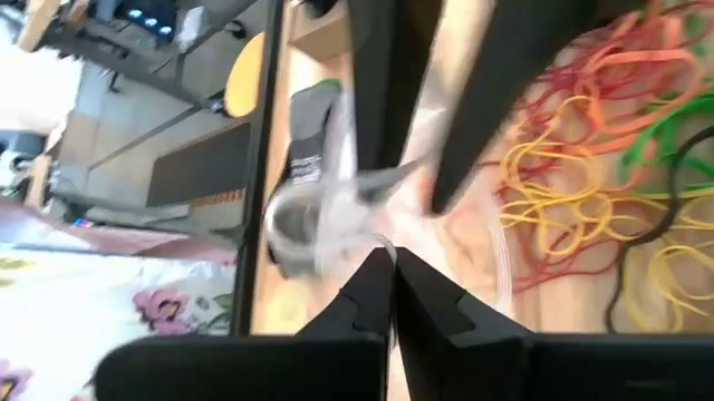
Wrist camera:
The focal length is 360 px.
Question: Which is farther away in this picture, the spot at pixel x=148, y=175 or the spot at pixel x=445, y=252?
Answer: The spot at pixel x=148, y=175.

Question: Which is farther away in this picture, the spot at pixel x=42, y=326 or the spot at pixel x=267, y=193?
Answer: The spot at pixel x=42, y=326.

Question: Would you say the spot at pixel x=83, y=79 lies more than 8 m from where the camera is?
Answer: No.

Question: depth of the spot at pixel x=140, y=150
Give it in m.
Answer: 3.16 m.

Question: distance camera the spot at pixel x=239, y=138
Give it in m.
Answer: 2.16 m.

